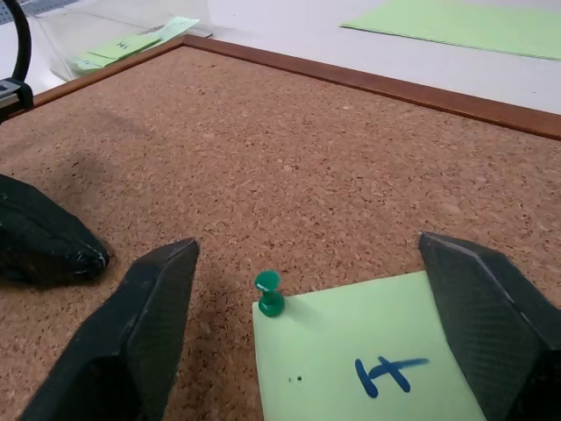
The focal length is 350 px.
(1) What's the distance to the green note at (368, 360) from the camera position? Give it in centimeters. Format: JSON
Solution: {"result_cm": 8.9}
(2) What's the as-the-crow-flies distance from the green note at (368, 360) to the spot at pixel (64, 226)? Give it in centimeters. Format: JSON
Solution: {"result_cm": 10.4}
(3) checking depth order, the spot at pixel (216, 182) or the green pushpin at (268, 294) nearer the camera? Format: JSON
Solution: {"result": "green pushpin at (268, 294)"}
(4) Any idea how far the green pushpin at (268, 294) is from the spot at pixel (527, 271)? Give it in centimeters. Format: JSON
Solution: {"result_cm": 7.9}
(5) Camera-to-spot at pixel (243, 234) range? Give it in centimeters. Format: JSON
Solution: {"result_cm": 12.7}
